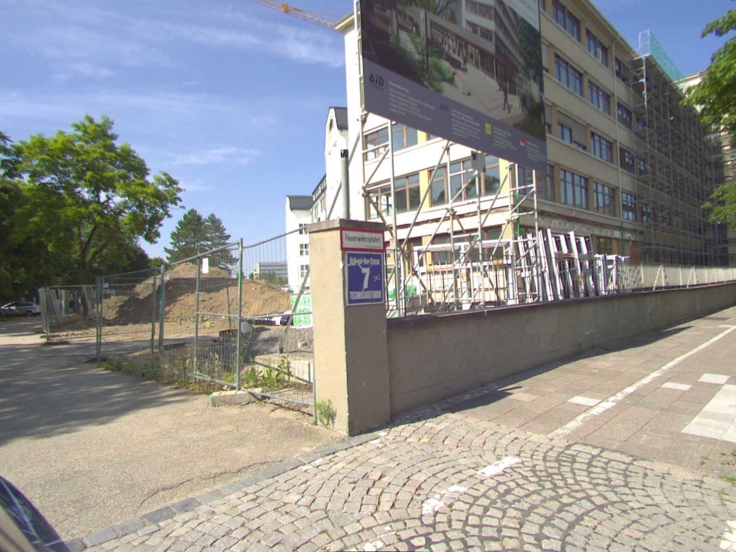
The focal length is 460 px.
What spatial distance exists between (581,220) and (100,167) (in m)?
30.6

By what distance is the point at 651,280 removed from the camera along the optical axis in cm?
1186

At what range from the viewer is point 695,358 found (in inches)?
290

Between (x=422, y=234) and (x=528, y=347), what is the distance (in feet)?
75.5

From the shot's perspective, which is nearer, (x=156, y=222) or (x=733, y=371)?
(x=733, y=371)

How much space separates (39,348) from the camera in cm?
1511

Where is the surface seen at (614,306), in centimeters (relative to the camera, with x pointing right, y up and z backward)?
(513, -62, -941)

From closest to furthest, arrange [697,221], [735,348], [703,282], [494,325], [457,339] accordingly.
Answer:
[457,339]
[494,325]
[735,348]
[703,282]
[697,221]

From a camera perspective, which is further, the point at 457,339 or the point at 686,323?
the point at 686,323

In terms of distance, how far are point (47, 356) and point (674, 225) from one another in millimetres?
49646

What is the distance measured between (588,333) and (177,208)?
1010 inches

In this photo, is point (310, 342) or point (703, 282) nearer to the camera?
point (310, 342)

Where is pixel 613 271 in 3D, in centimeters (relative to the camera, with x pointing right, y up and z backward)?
(535, 9, -987)

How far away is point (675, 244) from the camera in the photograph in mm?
49286

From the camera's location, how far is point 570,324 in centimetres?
785

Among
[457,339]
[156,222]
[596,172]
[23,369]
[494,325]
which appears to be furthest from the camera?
[596,172]

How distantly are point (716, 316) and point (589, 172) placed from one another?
21080mm

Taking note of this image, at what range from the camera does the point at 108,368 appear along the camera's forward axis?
9.49 metres

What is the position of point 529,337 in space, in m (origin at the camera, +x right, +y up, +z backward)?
(2.42, -0.90, -6.82)

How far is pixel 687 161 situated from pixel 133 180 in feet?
182

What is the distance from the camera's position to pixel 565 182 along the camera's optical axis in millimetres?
30483

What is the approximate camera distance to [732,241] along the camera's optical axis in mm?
59290

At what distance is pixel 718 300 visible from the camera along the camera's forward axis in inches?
692
